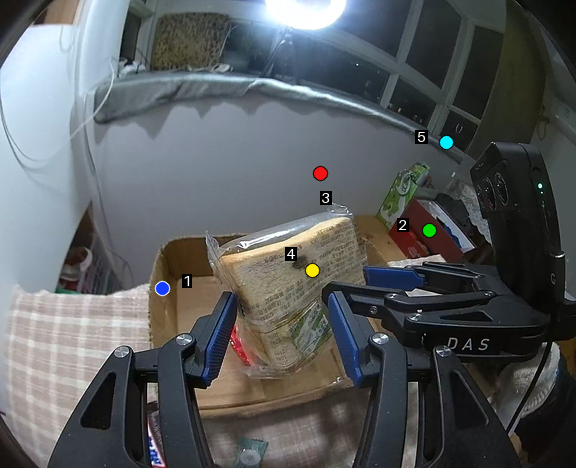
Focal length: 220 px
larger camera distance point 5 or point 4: point 5
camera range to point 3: 68.2 cm
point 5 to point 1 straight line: 234.0 cm
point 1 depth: 18.9 cm
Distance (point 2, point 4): 77.3 cm
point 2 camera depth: 70.0 cm
